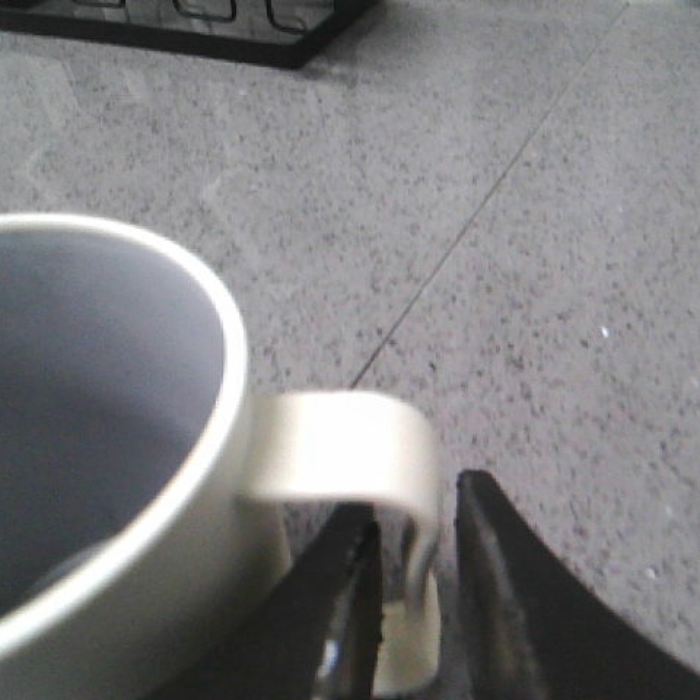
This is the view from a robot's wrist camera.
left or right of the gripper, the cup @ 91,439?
Left.
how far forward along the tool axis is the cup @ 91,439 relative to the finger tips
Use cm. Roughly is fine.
3 cm.
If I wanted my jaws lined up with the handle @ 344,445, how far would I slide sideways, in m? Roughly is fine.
Left by 0.01 m.
